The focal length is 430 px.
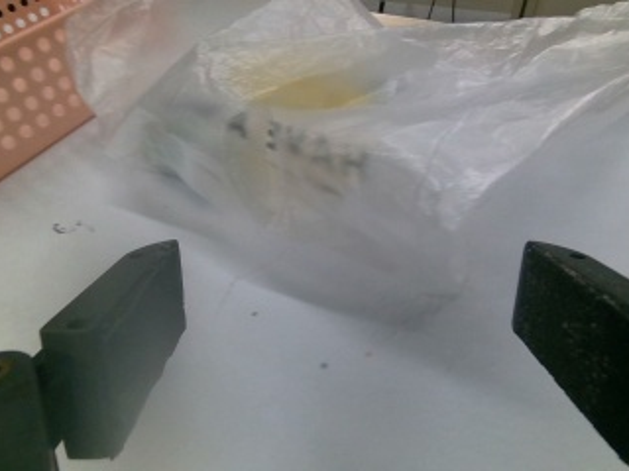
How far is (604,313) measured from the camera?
0.070 meters

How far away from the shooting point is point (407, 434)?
181 mm

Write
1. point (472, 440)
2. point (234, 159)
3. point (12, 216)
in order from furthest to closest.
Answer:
point (12, 216)
point (234, 159)
point (472, 440)

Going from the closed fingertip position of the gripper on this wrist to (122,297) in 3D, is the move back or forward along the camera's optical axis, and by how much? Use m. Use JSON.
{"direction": "back", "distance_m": 0.039}

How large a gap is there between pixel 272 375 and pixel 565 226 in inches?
7.04

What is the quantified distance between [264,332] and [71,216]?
16.6 centimetres

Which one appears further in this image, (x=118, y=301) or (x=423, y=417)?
(x=423, y=417)

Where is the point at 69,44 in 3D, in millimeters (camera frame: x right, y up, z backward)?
(-182, 143, -314)

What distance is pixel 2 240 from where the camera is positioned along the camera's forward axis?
0.909 feet

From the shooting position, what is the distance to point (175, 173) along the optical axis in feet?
0.957

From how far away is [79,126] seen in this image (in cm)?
35.0

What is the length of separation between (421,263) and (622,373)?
163 millimetres

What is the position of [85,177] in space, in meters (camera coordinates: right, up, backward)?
(-0.167, 0.042, -0.309)

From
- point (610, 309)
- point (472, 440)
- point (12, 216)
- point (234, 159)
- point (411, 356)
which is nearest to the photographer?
point (610, 309)

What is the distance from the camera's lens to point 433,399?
18.9 centimetres

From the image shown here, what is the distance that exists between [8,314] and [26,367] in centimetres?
22.2

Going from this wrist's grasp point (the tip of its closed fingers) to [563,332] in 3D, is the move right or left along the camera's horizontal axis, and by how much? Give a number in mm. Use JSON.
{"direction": "right", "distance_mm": 39}

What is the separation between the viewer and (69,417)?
6.7 cm

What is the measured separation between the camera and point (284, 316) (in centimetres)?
22.2

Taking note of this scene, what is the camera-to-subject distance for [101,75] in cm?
31.2

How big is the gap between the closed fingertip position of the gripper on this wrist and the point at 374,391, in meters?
0.105

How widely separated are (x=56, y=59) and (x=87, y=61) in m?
0.023

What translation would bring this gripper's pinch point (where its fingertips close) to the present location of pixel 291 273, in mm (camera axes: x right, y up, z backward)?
(-20, -15, -126)

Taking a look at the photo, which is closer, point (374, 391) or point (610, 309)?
point (610, 309)

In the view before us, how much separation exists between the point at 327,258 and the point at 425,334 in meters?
0.068

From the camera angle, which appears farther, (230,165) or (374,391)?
(230,165)

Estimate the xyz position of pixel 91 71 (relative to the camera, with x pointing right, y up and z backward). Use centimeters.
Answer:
(-16.6, 12.2, -31.4)
